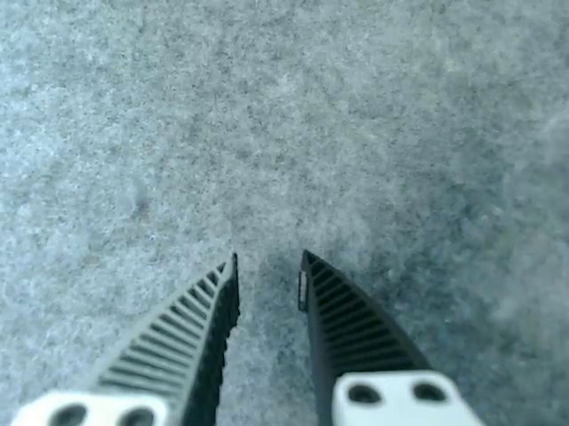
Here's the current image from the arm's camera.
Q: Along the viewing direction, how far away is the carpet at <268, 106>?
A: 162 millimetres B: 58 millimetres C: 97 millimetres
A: A
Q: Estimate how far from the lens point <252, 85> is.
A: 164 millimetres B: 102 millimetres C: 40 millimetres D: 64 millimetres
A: A
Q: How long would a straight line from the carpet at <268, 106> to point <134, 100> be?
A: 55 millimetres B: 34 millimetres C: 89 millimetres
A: A
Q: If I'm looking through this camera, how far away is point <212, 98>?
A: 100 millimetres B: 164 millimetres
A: B
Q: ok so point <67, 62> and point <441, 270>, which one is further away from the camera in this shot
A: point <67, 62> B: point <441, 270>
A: A
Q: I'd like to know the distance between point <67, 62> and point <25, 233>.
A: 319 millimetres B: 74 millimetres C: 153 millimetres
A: B
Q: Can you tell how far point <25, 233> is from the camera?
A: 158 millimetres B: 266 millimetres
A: A
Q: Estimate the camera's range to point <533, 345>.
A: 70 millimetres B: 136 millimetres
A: B
